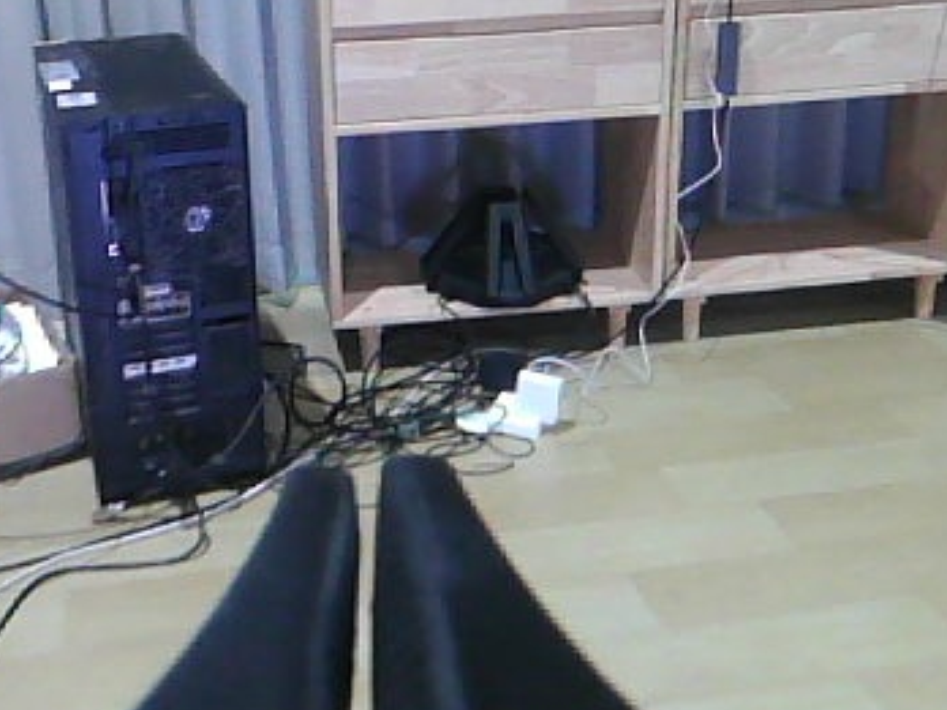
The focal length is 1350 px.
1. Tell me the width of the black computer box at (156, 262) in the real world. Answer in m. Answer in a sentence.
From the image, the width of the black computer box at (156, 262) is estimated at 0.26 metres.
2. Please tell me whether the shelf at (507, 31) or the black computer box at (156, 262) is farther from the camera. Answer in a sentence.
Seen from the camera, of the shelf at (507, 31) and the black computer box at (156, 262) the further one is the shelf.
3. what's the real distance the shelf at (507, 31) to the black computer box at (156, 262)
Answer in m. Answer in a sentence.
The direct distance between the shelf at (507, 31) and the black computer box at (156, 262) works out to 0.70 metres.
